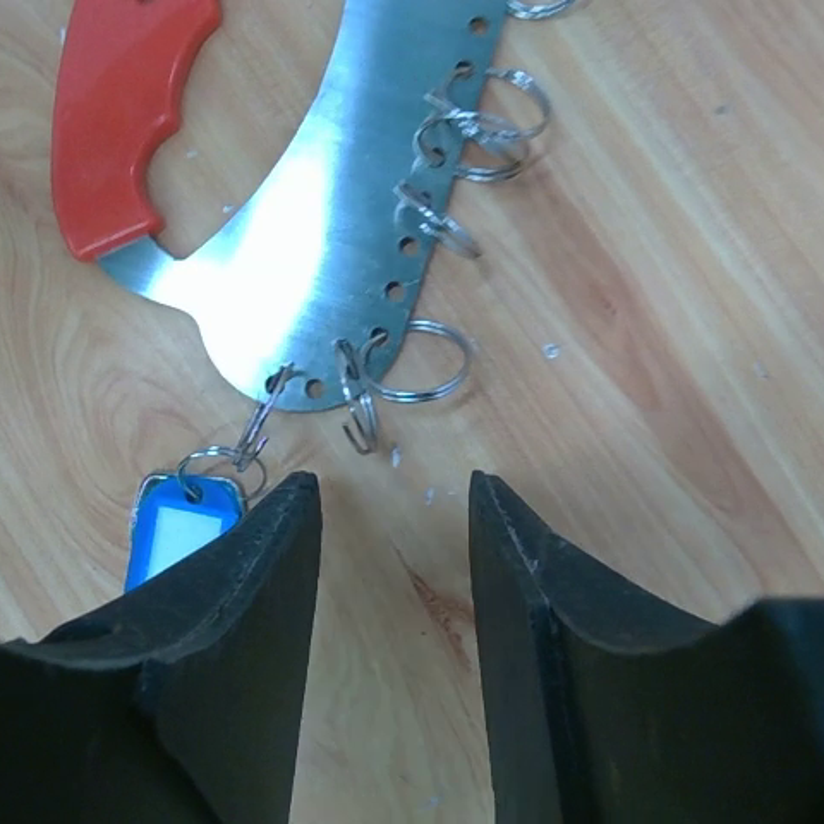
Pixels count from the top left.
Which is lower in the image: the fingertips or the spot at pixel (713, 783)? the spot at pixel (713, 783)
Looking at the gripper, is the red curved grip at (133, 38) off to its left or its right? left
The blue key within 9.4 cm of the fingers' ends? yes
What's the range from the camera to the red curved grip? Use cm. 15.8 cm
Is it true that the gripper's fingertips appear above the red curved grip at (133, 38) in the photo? no
